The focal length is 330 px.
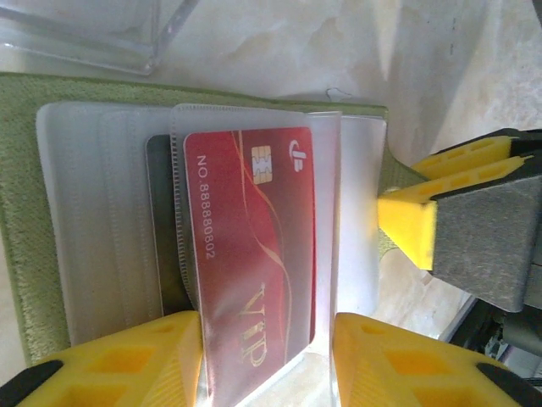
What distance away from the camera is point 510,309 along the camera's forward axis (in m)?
0.132

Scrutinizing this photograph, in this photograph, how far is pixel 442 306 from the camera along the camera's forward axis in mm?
264

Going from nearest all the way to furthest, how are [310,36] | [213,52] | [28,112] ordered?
1. [28,112]
2. [213,52]
3. [310,36]

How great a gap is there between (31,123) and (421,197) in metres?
0.136

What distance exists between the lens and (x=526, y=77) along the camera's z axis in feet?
0.991

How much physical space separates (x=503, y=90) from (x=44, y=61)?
320 mm

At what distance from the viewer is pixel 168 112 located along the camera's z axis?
0.088 m

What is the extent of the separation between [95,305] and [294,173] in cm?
6.6

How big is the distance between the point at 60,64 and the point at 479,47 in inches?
10.21

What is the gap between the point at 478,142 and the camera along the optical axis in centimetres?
16.7

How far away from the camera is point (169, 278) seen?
0.296 ft

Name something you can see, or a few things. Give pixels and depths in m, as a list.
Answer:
- dark grey card (163,211): 0.087 m
- red card (254,254): 0.096 m

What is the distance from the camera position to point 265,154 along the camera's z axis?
95 mm

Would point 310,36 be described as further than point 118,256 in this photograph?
Yes

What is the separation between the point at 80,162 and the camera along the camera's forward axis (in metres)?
0.078

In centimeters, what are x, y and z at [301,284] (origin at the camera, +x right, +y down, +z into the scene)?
(1.2, 2.6, 11.3)

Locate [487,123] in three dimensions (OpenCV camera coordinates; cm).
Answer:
(17.5, -6.5, 26.0)

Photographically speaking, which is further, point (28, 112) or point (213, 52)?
point (213, 52)
